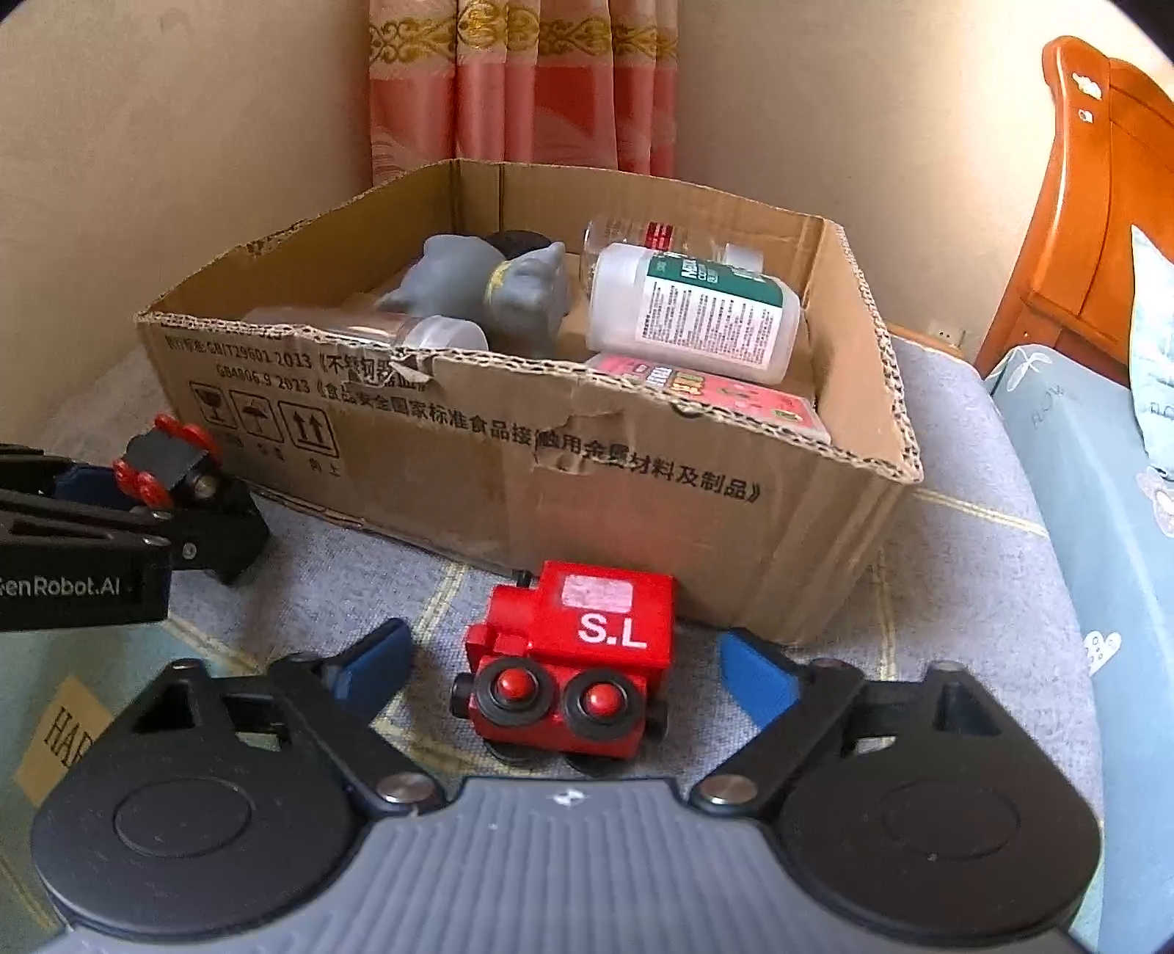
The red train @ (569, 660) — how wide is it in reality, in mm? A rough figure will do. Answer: About 51 millimeters.
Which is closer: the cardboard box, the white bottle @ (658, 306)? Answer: The cardboard box.
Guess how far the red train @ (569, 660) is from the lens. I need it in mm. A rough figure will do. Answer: About 130 millimeters.
